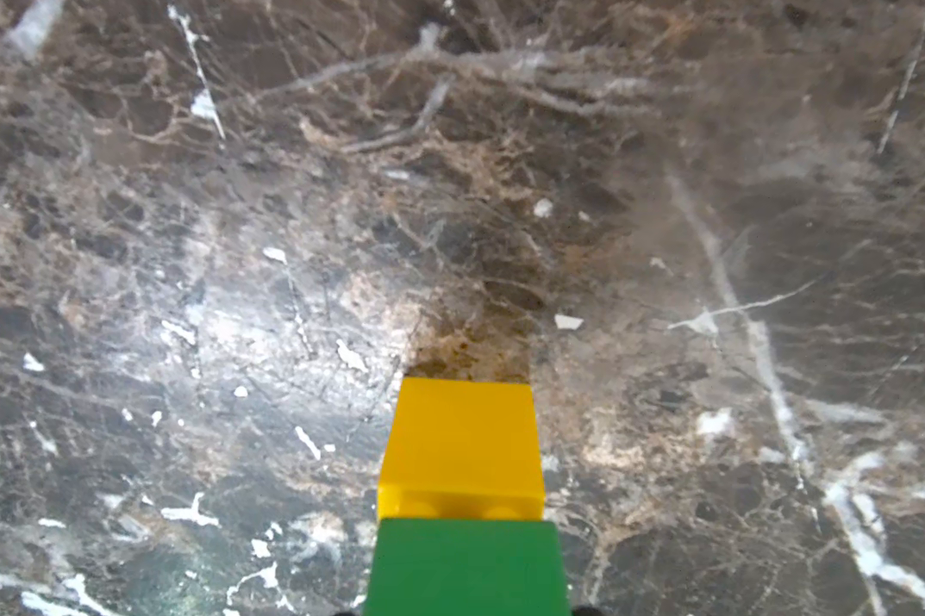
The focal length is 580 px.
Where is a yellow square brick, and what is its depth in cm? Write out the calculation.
Pixel: (459, 463)
Edge pixels: (387, 447), (539, 449)
Apparent span = √((539 − 387)² + (449 − 447)²) = 152 px
Physical span ≈ 3.1 cm
Depth = focal length × physical span / apparent span = 580 × 3.1 / 152 = 11.8 cm
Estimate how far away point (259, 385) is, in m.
0.145
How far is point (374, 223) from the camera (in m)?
0.129
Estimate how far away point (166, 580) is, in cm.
17.1
